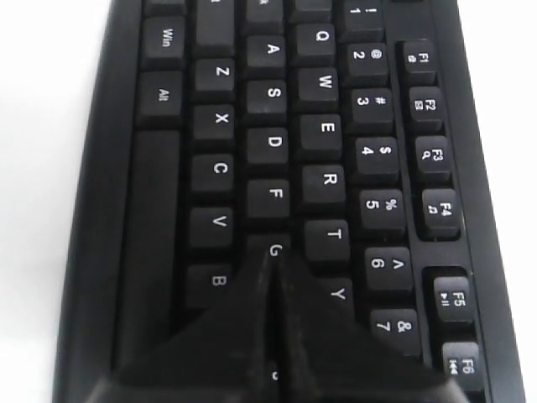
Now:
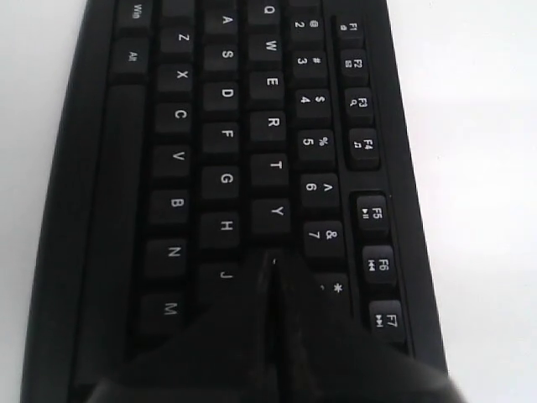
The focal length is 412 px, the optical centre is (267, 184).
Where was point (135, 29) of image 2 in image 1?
[165, 60]
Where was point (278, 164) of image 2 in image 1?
[338, 233]
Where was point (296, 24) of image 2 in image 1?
[355, 55]
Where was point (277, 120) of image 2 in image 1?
[334, 176]
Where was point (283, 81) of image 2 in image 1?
[340, 127]
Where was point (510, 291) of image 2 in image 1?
out of view
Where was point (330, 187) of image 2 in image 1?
[400, 263]
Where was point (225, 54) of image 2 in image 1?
[271, 93]
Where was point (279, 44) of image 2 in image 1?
[335, 80]
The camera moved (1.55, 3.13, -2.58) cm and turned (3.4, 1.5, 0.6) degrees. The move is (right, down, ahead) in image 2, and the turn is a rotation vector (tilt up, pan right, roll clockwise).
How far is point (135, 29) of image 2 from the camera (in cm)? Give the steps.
Same point in image 1: (165, 60)
Lens distortion: small
Corrected for the turn = (165, 60) rotated by (-3.4, -1.5, -0.6) degrees = (154, 87)
Parallax in y = 87 - 29 = 58 px
Pixels from centre = 87 - 184 = -97 px
Depth = (focal length * move down - pixels from centre * move ahead) / parallax = (412 * 3.13 - (-97) * (-2.58)) / 58 = (1289.56 - 250.26) / 58 = 1039.3 / 58 = 17.9 cm
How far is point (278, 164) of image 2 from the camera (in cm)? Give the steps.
Same point in image 1: (338, 233)
Lens distortion: small
Corrected for the turn = (338, 233) rotated by (-3.4, -1.5, -0.6) degrees = (328, 257)
Parallax in y = 257 - 164 = 93 px
Pixels from centre = 257 - 184 = 73 px
Depth = (focal length * move down - pixels from centre * move ahead) / parallax = (412 * 3.13 - 73 * (-2.58)) / 93 = (1289.56 - (-188.34)) / 93 = 1477.9 / 93 = 15.9 cm
